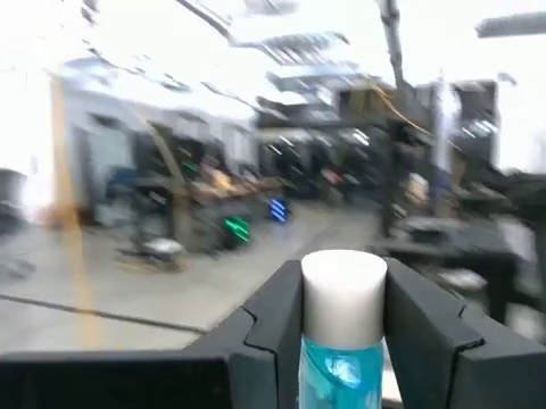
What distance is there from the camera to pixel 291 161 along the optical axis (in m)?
5.989

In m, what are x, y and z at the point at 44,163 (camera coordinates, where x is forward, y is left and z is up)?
(5.315, 3.128, 0.570)

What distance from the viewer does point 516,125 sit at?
399.5cm

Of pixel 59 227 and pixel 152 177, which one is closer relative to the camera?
pixel 152 177

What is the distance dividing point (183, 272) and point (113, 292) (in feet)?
2.478

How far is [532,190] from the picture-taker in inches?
18.91

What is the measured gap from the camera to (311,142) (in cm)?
588.6

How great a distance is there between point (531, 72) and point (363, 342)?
4.919 metres

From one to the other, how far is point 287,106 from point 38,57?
131.54 inches

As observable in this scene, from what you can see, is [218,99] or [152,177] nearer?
[152,177]

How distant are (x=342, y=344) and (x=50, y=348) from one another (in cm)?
291.2

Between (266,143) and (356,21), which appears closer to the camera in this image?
(356,21)

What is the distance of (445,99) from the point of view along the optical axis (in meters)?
1.070

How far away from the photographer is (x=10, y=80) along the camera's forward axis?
4.907m

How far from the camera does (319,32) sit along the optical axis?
15.049 ft

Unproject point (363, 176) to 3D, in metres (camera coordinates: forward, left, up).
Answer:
(6.039, -1.509, 0.462)

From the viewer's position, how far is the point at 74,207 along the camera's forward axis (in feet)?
18.368
